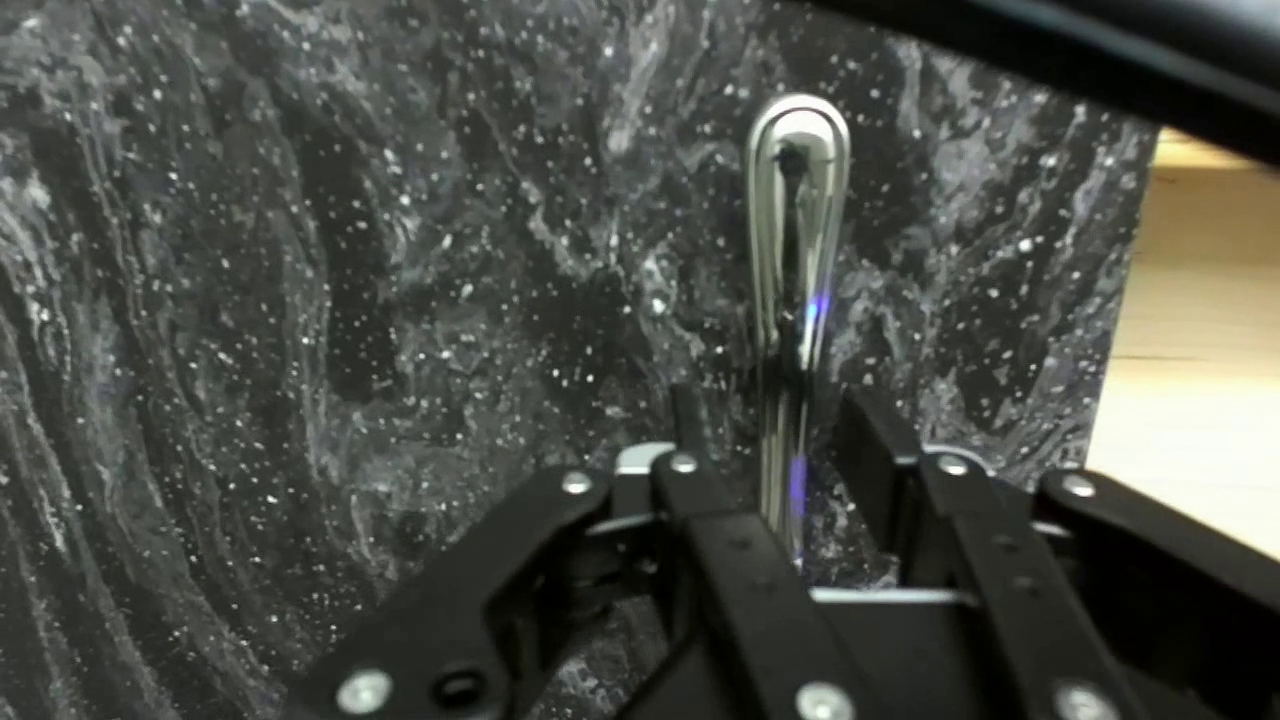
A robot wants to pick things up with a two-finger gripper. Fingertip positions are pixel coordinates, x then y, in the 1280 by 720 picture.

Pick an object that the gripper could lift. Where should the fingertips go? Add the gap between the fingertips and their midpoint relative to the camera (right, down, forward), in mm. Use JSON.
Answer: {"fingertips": [[701, 163], [890, 175]], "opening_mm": 40, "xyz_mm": [32, -41, 157]}

